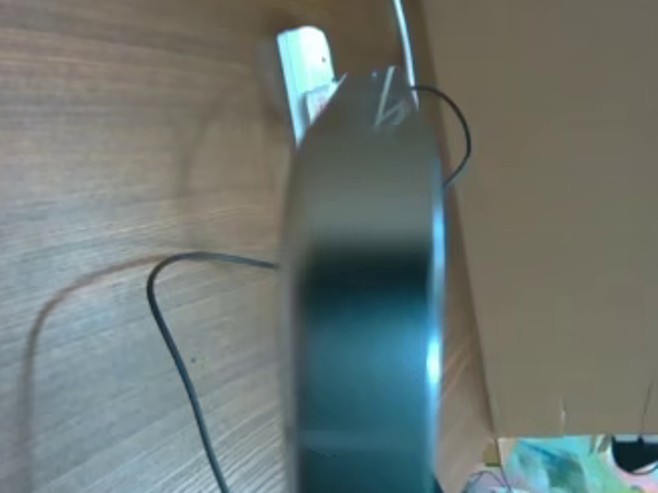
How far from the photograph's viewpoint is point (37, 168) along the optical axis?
0.358 meters

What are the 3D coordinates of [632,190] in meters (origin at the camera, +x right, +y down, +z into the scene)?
(0.401, -0.074, 0.836)

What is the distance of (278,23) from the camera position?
58.6cm

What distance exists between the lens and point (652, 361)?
33.76 inches

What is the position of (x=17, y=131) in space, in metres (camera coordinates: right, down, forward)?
(-0.161, -0.059, 0.351)

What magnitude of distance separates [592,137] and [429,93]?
0.747 feet

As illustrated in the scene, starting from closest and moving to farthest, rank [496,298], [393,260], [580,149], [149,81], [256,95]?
[393,260] < [149,81] < [256,95] < [580,149] < [496,298]

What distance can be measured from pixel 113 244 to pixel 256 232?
14.4 cm

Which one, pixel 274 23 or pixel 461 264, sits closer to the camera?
pixel 274 23

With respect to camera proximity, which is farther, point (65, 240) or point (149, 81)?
point (149, 81)

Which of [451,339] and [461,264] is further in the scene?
[461,264]

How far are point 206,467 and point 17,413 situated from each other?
0.145 metres

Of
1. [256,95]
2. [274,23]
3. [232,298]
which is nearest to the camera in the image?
[232,298]

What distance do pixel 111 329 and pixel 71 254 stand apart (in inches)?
1.92

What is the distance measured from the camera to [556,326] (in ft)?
2.982

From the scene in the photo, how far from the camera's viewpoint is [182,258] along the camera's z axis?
0.444 m

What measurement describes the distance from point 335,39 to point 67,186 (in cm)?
38.1

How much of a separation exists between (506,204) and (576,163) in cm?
11.0

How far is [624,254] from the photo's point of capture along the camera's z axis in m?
0.852

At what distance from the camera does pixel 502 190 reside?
91.3cm

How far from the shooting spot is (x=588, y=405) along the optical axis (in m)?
0.906

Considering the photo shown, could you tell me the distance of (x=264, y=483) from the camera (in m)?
0.486

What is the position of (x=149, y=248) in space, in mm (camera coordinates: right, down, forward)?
(-112, 1, 420)
